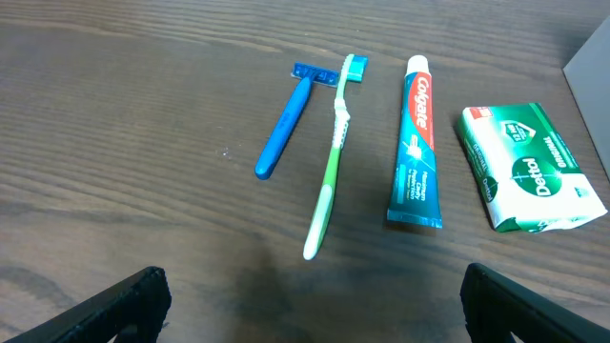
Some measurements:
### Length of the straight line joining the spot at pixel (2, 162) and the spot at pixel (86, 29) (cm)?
17.0cm

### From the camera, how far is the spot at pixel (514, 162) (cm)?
18.8cm

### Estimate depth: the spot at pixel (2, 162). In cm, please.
23.9cm

